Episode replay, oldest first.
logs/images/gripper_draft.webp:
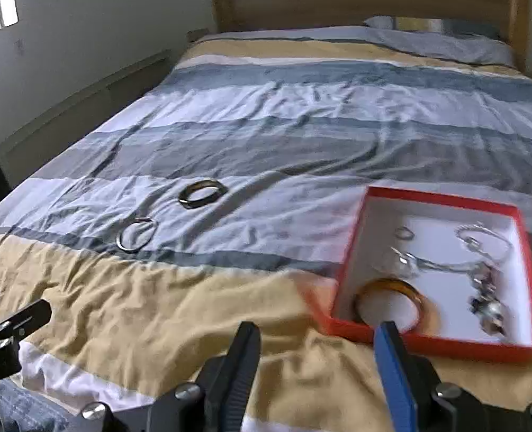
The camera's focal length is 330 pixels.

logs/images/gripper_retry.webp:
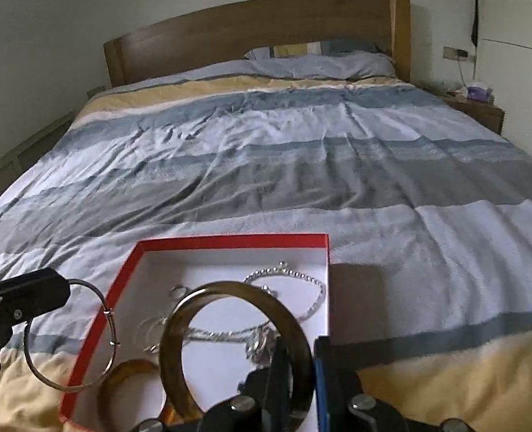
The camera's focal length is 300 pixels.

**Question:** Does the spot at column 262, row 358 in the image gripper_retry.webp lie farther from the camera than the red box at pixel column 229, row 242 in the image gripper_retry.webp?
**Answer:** no

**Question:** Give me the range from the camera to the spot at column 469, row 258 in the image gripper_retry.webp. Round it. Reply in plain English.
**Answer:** The depth is 10 inches.

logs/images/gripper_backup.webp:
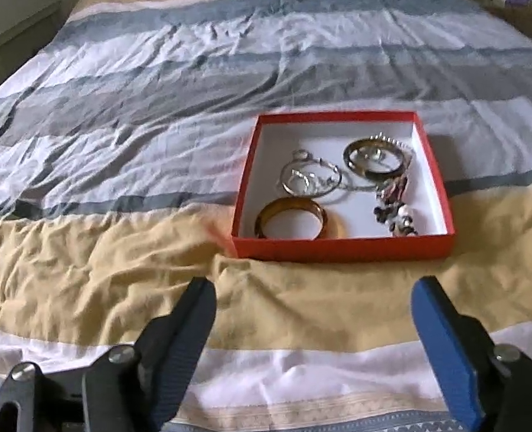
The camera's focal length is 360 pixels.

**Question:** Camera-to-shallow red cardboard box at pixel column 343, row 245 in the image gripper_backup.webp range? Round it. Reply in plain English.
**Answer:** Looks like 12 inches.

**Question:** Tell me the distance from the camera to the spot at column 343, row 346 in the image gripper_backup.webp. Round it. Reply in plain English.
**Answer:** Depth: 11 inches.

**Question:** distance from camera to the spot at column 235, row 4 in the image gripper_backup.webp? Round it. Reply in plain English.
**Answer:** I'd say 43 inches.

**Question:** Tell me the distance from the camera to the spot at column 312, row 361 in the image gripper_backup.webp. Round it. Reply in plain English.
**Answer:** 10 inches, roughly.

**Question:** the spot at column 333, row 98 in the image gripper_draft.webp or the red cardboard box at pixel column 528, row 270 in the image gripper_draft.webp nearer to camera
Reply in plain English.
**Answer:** Pretty sure it's the red cardboard box at pixel column 528, row 270 in the image gripper_draft.webp.

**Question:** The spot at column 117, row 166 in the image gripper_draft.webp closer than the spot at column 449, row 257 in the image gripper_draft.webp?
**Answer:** no

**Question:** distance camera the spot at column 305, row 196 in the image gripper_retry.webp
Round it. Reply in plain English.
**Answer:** Its depth is about 16 inches.

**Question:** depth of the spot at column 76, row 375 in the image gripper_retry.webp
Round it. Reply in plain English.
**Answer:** Depth: 7 inches.

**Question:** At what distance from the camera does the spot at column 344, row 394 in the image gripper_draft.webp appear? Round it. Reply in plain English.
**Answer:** Maybe 9 inches.

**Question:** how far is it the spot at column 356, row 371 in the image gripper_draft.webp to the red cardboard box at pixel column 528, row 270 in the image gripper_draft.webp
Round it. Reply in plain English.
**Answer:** Close to 8 inches.

